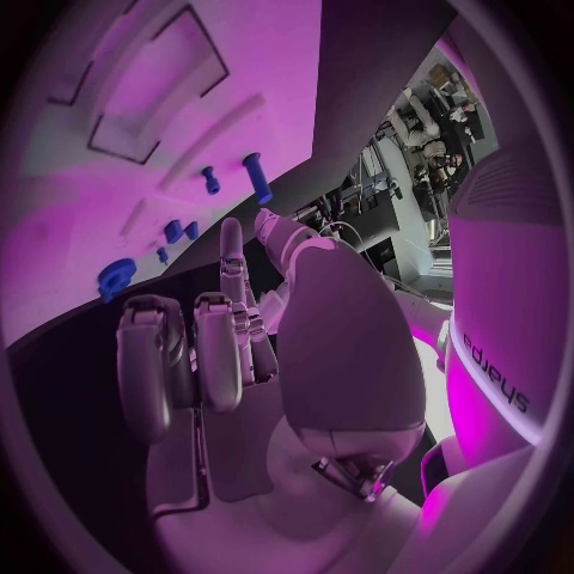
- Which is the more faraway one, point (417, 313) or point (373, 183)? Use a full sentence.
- Of point (417, 313) and point (373, 183), the one sitting further away is point (373, 183).
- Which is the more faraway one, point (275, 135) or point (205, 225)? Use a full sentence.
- Of point (275, 135) and point (205, 225), the one sitting further away is point (205, 225).
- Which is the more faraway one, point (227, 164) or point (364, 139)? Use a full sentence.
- Of point (227, 164) and point (364, 139), the one sitting further away is point (364, 139).
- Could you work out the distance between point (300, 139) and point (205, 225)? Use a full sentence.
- The direct distance between point (300, 139) and point (205, 225) works out to 18.3 centimeters.
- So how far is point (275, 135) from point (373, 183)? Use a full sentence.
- distance from point (275, 135) to point (373, 183) is roughly 147.2 centimeters
